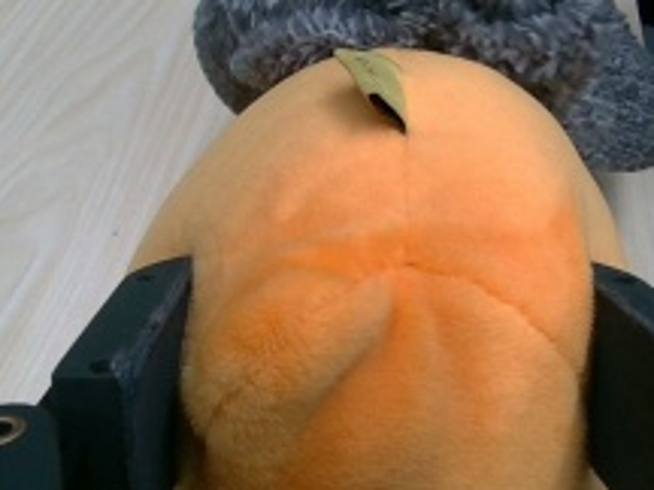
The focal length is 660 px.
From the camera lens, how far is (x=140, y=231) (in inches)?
9.54

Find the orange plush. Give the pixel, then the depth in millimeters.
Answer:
[389,273], 80 millimeters

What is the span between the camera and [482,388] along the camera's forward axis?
3.06 inches

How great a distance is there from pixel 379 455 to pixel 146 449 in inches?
1.04

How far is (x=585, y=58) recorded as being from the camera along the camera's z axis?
0.129 m

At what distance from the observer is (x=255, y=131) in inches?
3.94

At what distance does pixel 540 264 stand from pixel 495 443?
0.023 meters

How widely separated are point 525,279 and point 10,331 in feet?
0.608

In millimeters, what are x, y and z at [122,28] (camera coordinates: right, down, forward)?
(-101, -107, 326)

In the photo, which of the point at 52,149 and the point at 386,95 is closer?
the point at 386,95

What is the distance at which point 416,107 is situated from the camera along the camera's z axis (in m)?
0.092

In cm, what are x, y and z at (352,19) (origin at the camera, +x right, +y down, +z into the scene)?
(0.5, -4.5, 13.4)

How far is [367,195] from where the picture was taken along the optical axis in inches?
3.32

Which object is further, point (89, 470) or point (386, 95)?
point (386, 95)

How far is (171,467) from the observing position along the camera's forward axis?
83 millimetres

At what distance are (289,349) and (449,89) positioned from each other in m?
0.045

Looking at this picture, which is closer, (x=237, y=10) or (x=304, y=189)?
(x=304, y=189)

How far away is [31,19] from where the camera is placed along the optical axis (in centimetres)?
33.0
